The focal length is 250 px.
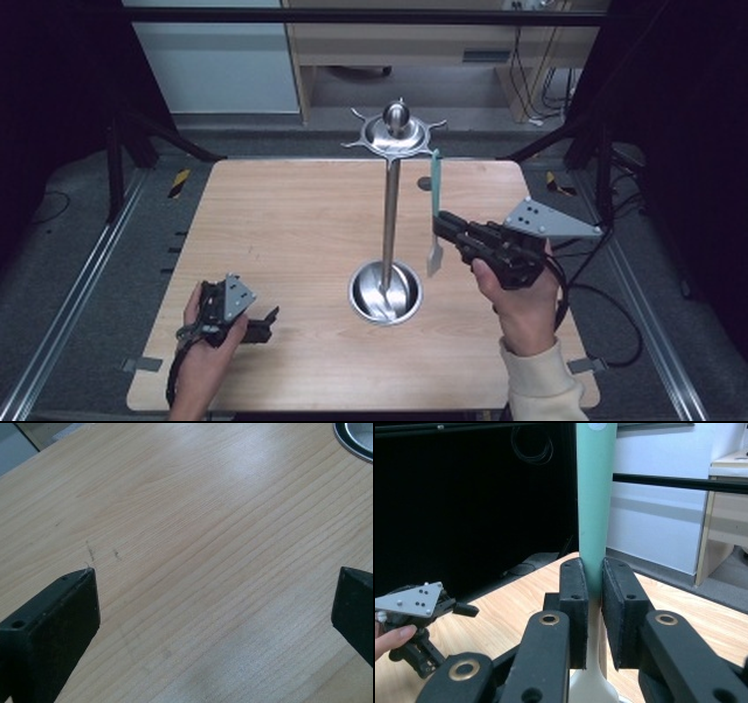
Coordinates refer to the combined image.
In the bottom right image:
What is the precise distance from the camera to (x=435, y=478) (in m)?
1.222

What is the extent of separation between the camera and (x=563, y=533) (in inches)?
76.06

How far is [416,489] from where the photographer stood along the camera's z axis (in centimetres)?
118.3

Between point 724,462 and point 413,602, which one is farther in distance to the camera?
point 724,462

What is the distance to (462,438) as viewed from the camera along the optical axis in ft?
4.085

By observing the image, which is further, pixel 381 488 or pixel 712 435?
pixel 712 435

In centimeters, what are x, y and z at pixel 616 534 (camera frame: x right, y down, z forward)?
(41.2, -21.1, 185.9)

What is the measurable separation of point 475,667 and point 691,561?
1.671 m

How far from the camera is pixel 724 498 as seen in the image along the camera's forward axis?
126.6cm

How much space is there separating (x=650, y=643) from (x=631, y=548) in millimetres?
1814

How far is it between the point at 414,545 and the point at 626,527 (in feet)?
4.239

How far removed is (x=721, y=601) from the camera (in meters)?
1.421

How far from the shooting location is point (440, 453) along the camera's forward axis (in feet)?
3.933

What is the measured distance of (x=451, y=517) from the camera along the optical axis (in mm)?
1338

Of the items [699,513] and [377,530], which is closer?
[377,530]

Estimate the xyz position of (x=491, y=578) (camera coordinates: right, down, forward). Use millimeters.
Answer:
(-446, 100, 1631)

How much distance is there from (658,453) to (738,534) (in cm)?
61.0
